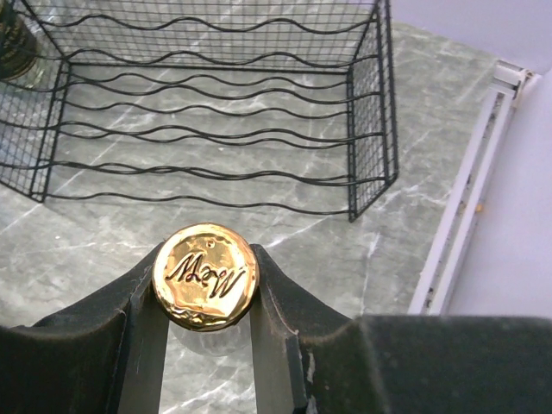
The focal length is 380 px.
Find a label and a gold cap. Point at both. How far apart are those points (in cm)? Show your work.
Label: at (9, 65), depth ≈ 43.9 cm
Gold cap: at (203, 269), depth ≈ 10.4 cm
Gap across the image ≈ 31.0 cm
Depth gap = 43.9 − 10.4 = 33.5 cm
Total distance = √(gap across the image² + depth gap²) = √(31.0² + 33.5²) = 45.6 cm
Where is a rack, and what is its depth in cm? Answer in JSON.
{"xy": [209, 90], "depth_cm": 48.0}
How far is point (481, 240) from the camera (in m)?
0.424
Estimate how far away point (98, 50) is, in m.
0.488
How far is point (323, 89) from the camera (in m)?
0.473
